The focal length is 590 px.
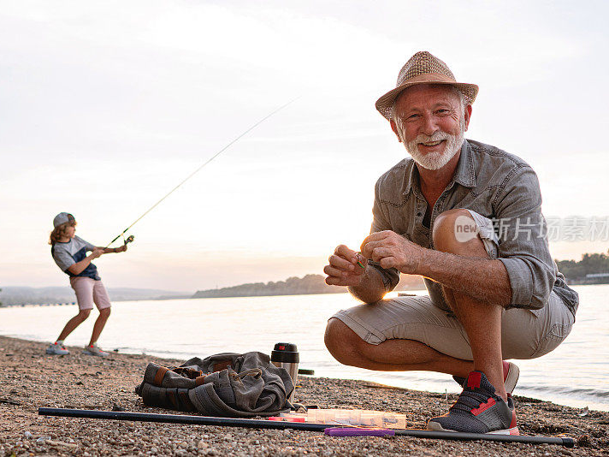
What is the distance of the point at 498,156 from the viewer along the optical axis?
124 inches

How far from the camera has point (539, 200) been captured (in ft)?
9.71

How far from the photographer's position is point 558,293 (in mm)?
3326

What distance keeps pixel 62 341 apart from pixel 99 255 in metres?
1.25

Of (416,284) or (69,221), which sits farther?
(69,221)

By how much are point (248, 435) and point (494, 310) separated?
125 cm

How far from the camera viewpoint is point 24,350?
8608mm

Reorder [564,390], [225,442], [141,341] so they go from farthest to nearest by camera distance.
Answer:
1. [141,341]
2. [564,390]
3. [225,442]

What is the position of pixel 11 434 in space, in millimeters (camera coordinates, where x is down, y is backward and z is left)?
(833, -2397, 1187)

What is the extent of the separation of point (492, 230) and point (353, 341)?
40.6 inches

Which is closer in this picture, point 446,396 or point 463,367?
point 463,367

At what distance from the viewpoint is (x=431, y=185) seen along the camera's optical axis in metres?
3.34

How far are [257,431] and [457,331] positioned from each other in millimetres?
1343

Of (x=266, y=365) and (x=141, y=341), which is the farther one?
(x=141, y=341)

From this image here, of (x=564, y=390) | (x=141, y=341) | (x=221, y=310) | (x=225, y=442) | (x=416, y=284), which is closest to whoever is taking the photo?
(x=225, y=442)

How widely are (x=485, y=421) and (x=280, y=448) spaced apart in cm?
96

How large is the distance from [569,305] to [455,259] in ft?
3.48

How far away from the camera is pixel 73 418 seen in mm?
2769

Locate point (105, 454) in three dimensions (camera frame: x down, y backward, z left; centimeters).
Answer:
(80, -210, 71)

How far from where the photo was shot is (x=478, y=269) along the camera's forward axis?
8.77ft

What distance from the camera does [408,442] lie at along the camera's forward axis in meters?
2.47

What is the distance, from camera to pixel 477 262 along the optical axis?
270cm

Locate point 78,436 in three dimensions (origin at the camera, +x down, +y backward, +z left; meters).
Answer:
(0.82, -2.34, 0.89)
